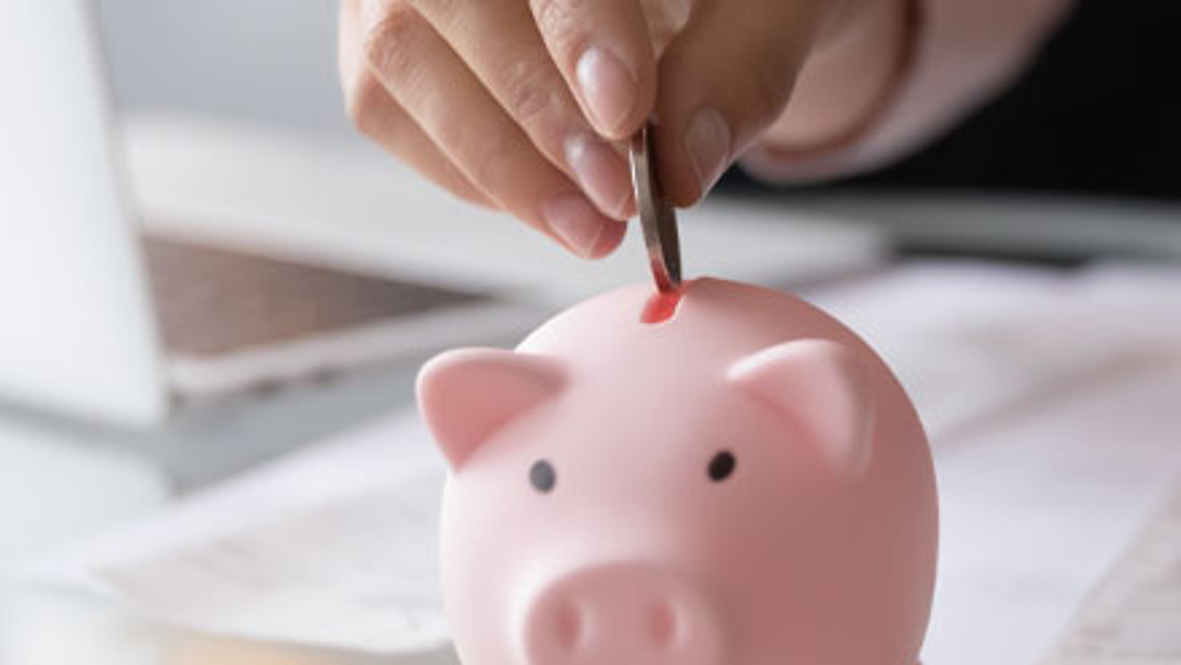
Q: How far into the scene is the pink piggy bank at pixel (687, 561), counting from the camera? Answer in centimeters.
A: around 47.9 centimetres
Q: What's the end-to-end length of the silver coin at pixel (655, 216)? Answer in centimeters.
A: around 2.4 centimetres
Q: distance from camera to the silver coin at pixel (655, 216)? Answer in centimeters.
A: around 51.7 centimetres
